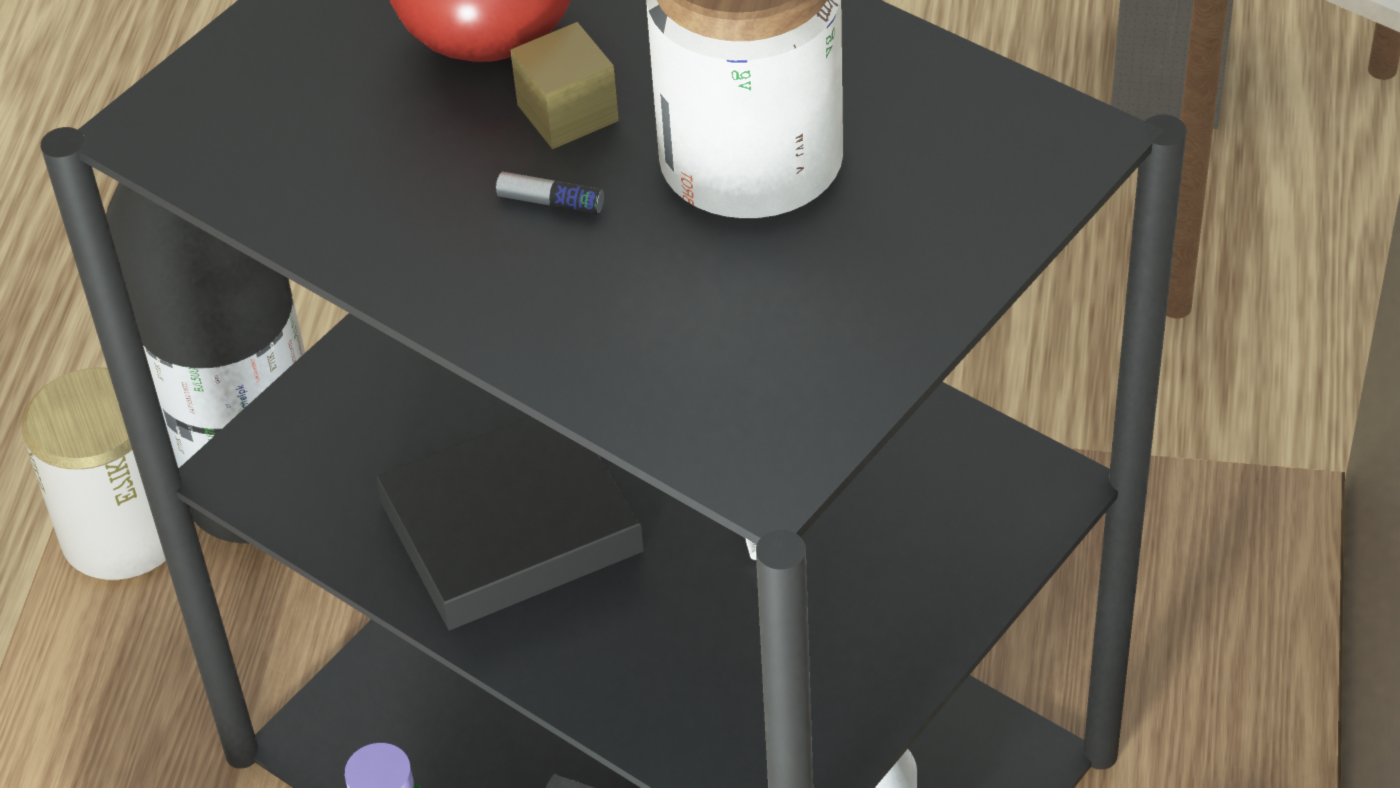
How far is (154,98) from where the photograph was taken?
1265mm

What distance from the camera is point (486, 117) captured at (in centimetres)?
124.8

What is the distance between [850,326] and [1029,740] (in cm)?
48.7

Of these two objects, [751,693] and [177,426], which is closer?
[751,693]

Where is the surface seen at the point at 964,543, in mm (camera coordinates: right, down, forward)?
(125, 71, 1378)

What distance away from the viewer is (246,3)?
4.275 feet

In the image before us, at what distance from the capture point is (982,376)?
8.514 feet

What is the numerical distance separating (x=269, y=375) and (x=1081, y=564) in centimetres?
47.0

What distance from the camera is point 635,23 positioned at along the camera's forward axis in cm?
128.2

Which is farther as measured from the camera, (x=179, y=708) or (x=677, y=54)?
(x=179, y=708)

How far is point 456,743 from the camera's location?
159.6 centimetres

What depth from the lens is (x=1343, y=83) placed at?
281.8 cm

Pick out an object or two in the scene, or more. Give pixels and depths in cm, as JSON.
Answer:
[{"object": "block", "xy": [565, 85], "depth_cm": 121.2}, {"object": "can", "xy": [91, 477], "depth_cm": 161.2}]

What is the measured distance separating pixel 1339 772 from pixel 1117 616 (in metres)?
0.19

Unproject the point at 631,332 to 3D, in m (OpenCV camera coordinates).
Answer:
(-0.027, -0.025, 1.163)

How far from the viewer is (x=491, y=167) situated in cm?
122.8

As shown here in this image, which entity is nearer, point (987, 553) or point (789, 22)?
point (789, 22)

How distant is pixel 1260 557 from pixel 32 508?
1264 mm
